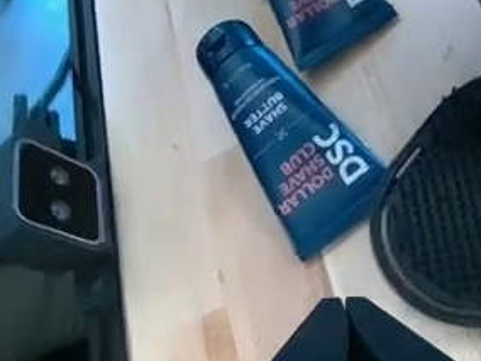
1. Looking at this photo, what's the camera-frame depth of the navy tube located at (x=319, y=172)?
8.0 inches
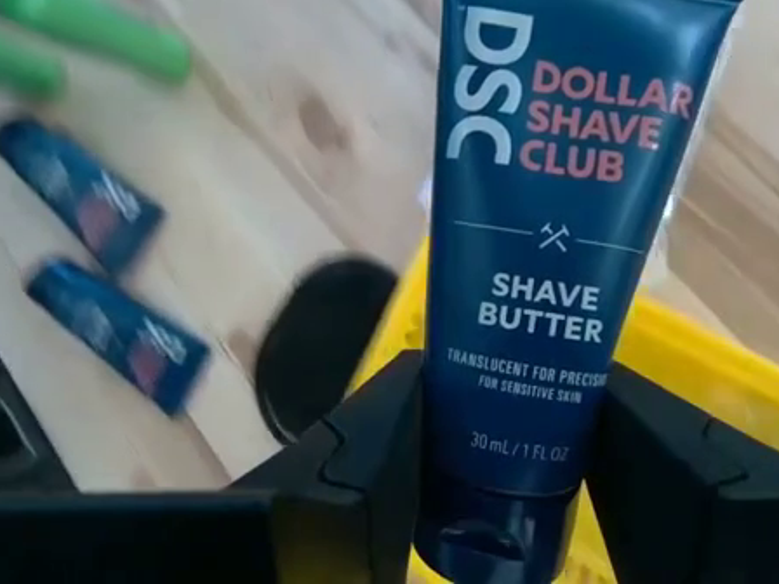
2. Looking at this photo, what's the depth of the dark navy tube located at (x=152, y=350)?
11.1 inches
